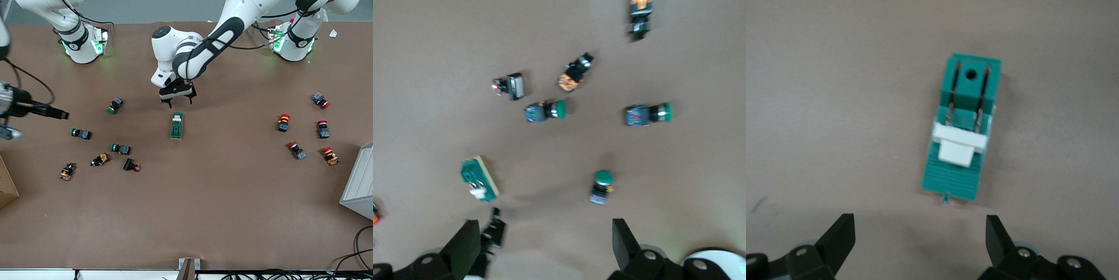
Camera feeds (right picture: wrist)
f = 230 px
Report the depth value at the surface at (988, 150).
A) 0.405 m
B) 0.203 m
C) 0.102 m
B
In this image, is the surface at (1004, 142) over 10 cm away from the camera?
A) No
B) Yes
B
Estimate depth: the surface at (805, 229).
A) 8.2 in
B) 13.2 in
A
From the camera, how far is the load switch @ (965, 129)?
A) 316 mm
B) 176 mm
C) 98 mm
B
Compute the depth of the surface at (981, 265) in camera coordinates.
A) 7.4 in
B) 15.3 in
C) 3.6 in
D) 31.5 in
A
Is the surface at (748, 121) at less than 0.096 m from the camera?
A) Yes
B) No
B
